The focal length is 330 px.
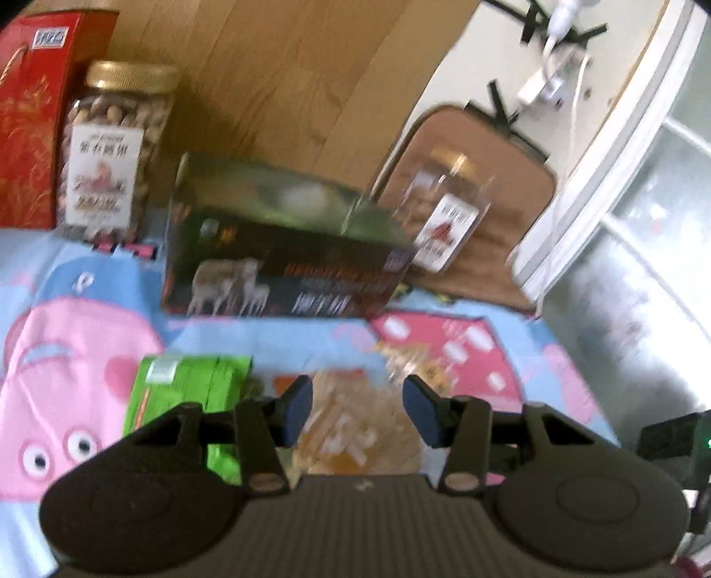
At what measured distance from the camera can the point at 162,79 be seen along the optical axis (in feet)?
0.562

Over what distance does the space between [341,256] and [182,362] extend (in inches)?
5.21

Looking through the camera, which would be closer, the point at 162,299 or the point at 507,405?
the point at 162,299

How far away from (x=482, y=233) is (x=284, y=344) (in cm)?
46.1

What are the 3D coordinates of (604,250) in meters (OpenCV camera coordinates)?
(0.471, -0.107, 0.516)

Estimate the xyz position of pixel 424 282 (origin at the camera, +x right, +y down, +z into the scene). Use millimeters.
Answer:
(77, -30, 419)

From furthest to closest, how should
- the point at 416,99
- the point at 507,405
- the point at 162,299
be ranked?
the point at 416,99, the point at 507,405, the point at 162,299

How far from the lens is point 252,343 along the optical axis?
22.3 centimetres

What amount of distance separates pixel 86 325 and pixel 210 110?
267 mm

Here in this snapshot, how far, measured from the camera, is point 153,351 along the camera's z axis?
17.6cm

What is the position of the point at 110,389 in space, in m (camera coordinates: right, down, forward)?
(-0.142, 0.047, 0.141)

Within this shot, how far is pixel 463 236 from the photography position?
1.318 ft

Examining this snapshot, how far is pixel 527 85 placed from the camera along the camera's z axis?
365 mm

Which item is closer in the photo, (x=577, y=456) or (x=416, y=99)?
(x=577, y=456)

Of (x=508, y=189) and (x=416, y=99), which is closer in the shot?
(x=416, y=99)

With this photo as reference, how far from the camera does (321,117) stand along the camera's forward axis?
349 mm

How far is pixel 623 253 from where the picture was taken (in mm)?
479

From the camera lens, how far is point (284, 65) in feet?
0.939

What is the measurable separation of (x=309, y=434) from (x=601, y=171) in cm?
69.5

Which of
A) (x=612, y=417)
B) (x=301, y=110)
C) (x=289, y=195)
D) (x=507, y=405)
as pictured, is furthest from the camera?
(x=612, y=417)

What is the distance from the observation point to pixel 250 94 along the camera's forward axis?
298mm

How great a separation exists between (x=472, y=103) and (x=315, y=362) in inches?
16.13

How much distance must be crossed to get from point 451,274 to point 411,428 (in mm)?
327
